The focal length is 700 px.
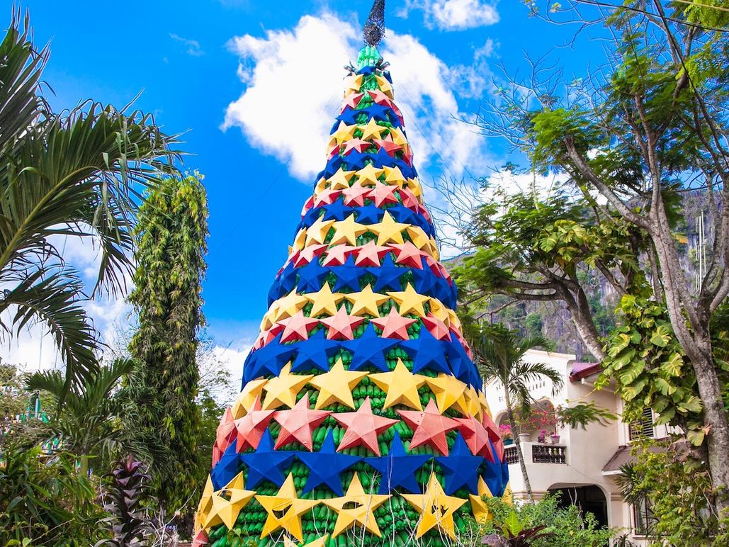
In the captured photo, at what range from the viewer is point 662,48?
453 inches

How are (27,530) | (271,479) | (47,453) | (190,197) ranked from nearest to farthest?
(271,479) → (27,530) → (47,453) → (190,197)

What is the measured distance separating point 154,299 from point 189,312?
82cm

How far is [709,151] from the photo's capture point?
11318mm

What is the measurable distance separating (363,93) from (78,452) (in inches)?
334

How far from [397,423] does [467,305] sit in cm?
879

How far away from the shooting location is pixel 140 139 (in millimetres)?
6309

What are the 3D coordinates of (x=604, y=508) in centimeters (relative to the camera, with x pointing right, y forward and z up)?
(684, 1968, -668)

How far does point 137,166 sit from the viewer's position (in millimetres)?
5967

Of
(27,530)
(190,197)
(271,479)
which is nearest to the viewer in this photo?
(271,479)

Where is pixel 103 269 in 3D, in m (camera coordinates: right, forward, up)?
(-2.52, 6.84, 0.04)

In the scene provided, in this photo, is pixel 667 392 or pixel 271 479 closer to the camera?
pixel 271 479

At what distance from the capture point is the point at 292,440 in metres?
5.39

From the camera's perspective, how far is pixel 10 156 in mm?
6150

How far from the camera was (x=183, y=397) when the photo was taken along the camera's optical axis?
1520cm

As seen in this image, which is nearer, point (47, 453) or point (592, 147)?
point (47, 453)

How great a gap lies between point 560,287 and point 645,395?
10.1 ft

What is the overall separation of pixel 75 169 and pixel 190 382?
33.8 ft

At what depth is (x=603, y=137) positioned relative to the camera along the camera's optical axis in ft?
39.4

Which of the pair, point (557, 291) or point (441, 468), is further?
point (557, 291)

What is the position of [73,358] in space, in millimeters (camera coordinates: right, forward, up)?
(-2918, 7099, -857)

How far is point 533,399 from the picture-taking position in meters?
20.0

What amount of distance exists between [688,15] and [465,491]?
8320 mm
